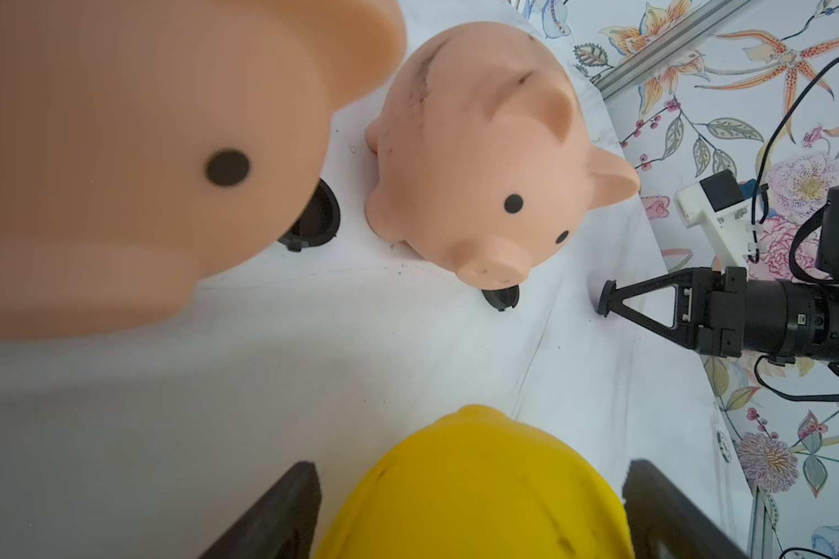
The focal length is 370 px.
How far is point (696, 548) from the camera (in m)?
0.069
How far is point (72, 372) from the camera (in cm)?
9.7
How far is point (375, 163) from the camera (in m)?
0.205
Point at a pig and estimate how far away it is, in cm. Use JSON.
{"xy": [494, 172], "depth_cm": 13.9}
